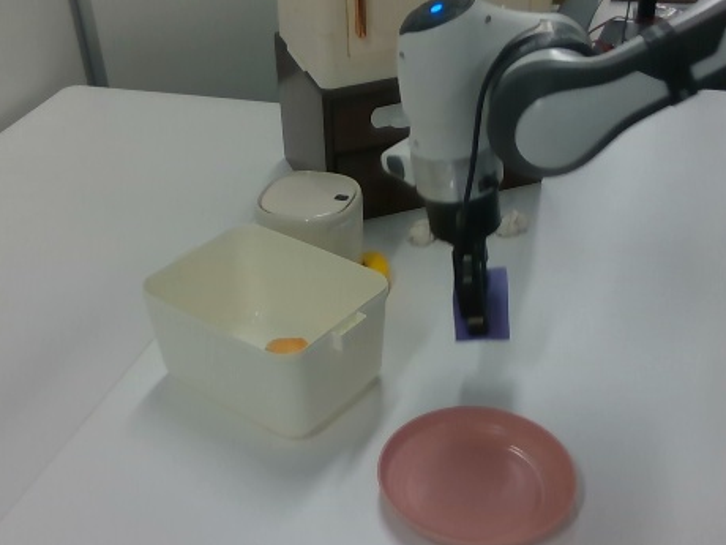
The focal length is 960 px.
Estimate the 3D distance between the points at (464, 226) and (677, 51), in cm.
26.7
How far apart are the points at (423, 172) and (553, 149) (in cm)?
16.4
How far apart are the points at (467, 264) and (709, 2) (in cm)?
33.1
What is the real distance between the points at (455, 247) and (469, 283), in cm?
4.1
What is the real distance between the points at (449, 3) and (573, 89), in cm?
15.3
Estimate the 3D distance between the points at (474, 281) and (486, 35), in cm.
23.8
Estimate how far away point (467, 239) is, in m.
0.960
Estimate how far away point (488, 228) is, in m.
0.959
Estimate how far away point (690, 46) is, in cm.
75.1
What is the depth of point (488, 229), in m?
0.960
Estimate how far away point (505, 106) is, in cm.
79.1
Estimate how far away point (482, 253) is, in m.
0.992
